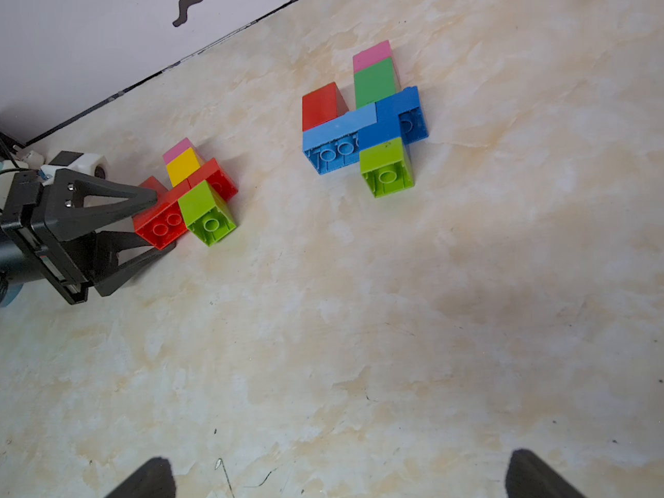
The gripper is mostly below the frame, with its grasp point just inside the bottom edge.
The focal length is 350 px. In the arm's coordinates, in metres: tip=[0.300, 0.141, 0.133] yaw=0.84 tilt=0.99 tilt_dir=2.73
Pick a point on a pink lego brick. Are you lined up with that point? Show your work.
Pink lego brick: pixel (182, 145)
Spot straight below the gripper: (436, 467)
Error right in the image ~ -0.218 m
Error up in the image ~ 0.272 m
Image right, in the arm's axes = (cos(yaw), sin(yaw)) = (cos(0.84), sin(0.84)) = (0.667, 0.745)
Image up, in the arm's axes = (-sin(yaw), cos(yaw)) = (-0.745, 0.667)
Move = error right * image right + error up * image up = -0.218 * (0.667, 0.745) + 0.272 * (-0.745, 0.667) = (-0.348, 0.019) m
Goal = tip + move = (0.300, 0.141) + (-0.348, 0.019) = (-0.048, 0.160) m
Distance to move = sqrt((-0.348)**2 + 0.019**2) = 0.349 m
Lined up (within 0.02 m)? 0.349 >= 0.02, so no
